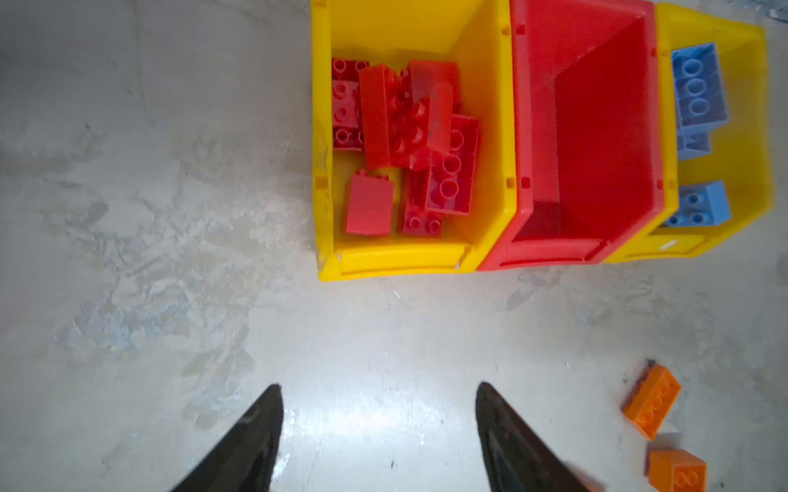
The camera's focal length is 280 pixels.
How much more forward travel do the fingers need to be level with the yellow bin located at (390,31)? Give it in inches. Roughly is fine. The yellow bin located at (390,31): 7 in.
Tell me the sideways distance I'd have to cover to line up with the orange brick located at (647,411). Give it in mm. It's 268 mm right.
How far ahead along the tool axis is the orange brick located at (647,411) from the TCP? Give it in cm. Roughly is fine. It's 11 cm.
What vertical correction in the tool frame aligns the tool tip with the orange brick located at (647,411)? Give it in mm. The gripper should go 181 mm down.
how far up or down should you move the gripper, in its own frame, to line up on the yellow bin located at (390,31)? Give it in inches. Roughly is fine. Move the gripper 5 in up.
